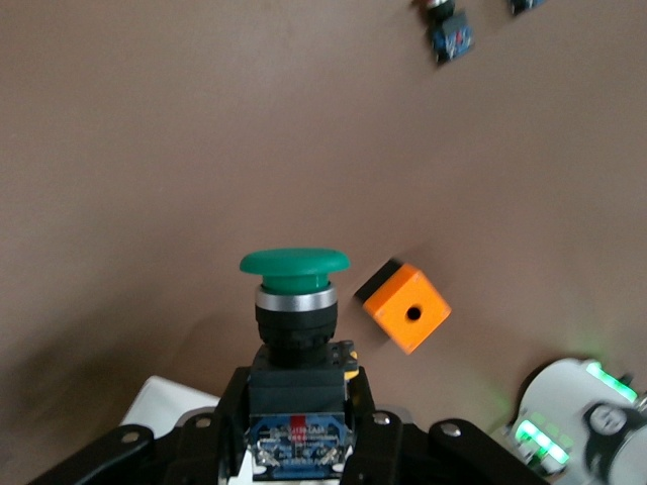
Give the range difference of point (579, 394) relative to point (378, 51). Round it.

Just about 0.16 m.

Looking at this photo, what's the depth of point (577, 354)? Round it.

Roughly 0.66 m.

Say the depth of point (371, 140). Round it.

Estimated at 0.46 m.

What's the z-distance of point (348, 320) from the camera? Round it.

About 0.50 m from the camera.

